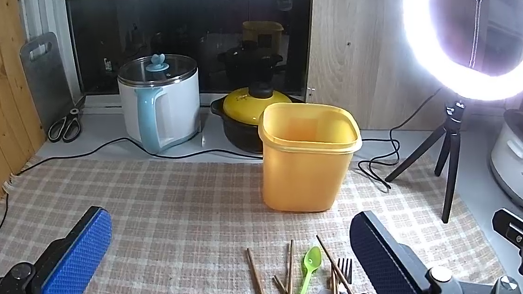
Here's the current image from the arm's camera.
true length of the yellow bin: 17 cm
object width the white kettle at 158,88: 16 cm
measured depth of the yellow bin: 36 cm
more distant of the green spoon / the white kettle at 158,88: The white kettle
